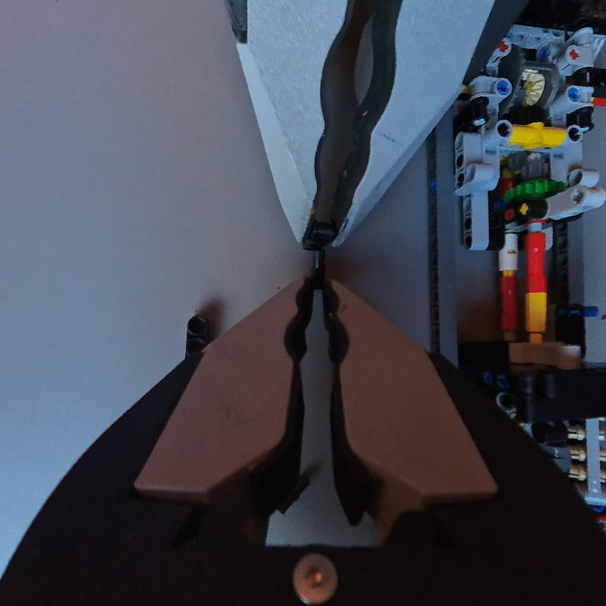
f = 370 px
depth of pixel (544,431) (millimeters): 121
pixel (596,210) camera distance (millimeters): 185
direct distance pixel (596,210)–pixel (421,287) (millimeters): 106
farthest of pixel (152,420) and pixel (421,287): pixel (421,287)
straight-line distance pixel (232,249) to pixel (178,136) (millimeters): 47
pixel (525,203) depth (from camera) (millimeters): 140
depth to pixel (232,249) (millimeters): 150
